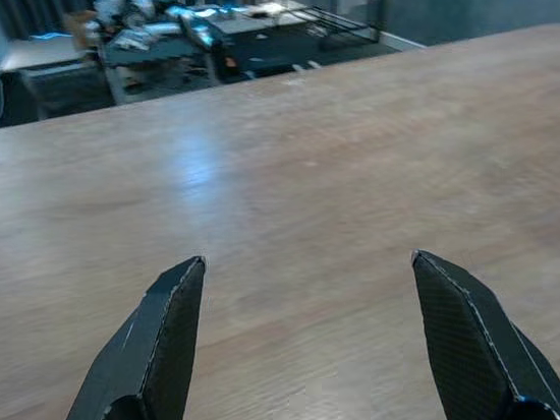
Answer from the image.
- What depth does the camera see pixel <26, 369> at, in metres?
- The camera is 0.201 metres from pixel <26, 369>.
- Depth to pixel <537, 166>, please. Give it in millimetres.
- 333 millimetres.
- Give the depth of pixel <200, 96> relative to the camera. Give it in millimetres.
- About 505 millimetres from the camera.
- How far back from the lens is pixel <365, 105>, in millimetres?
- Close to 451 millimetres.
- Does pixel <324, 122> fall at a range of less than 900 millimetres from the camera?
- yes
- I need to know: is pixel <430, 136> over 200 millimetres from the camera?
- yes
